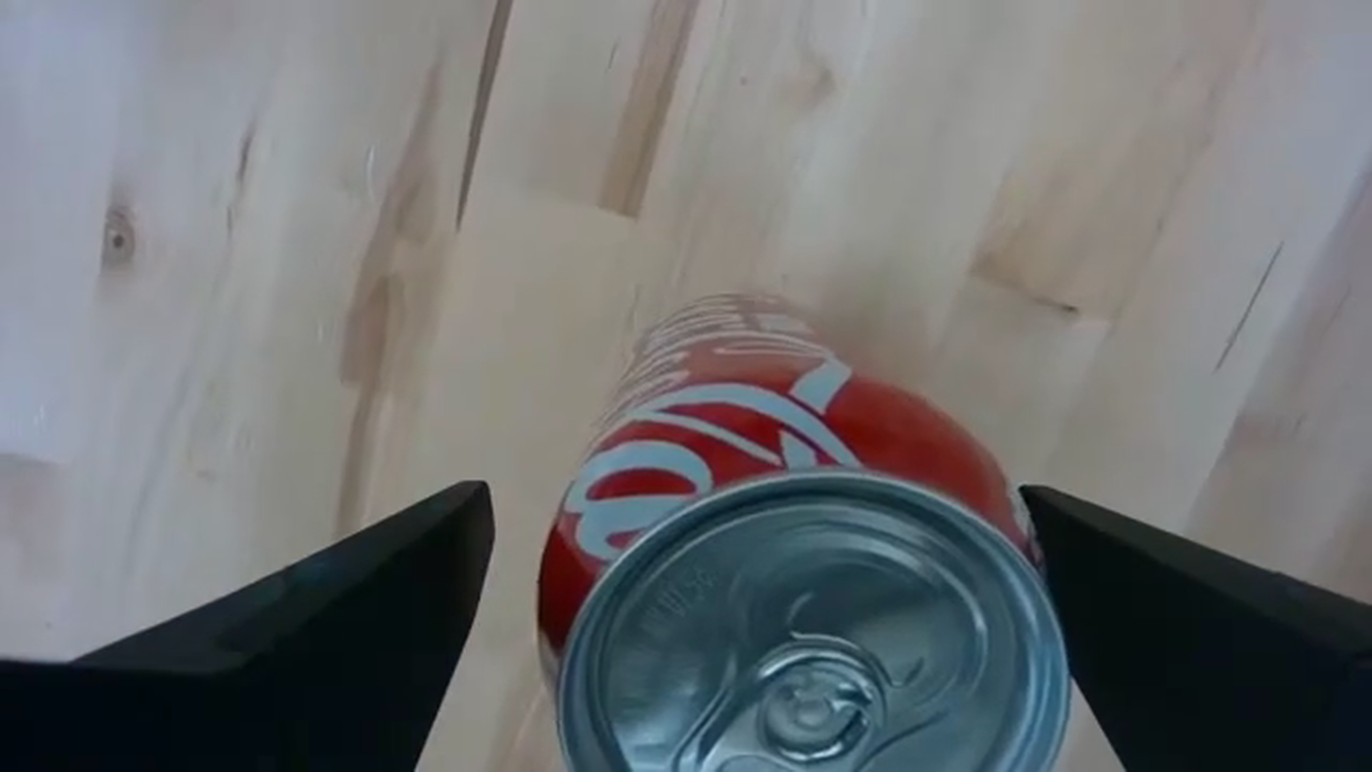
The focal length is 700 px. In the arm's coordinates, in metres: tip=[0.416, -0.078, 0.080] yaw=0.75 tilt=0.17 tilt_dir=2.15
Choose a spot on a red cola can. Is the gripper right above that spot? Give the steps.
Red cola can: at (798, 620)
Going straight down, the gripper lands at: (756, 514)
Gap right in the image ≈ 0.005 m
Gap up in the image ≈ -0.008 m
Image right, in the arm's axes = (cos(yaw), sin(yaw)) = (cos(0.75), sin(0.75)) = (0.732, 0.682)
Image up, in the arm's axes = (-sin(yaw), cos(yaw)) = (-0.682, 0.732)
Move = gap right × image right + gap up × image up = 0.005 × (0.732, 0.682) + (-0.008) × (-0.682, 0.732) = (0.009, -0.002) m
Goal = tip + move = (0.416, -0.078) + (0.009, -0.002) = (0.425, -0.080) m
Length of the move = √(0.009² + (-0.002)²) = 0.009 m
Lined up (within 0.02 m)? 0.009 < 0.02, so yes
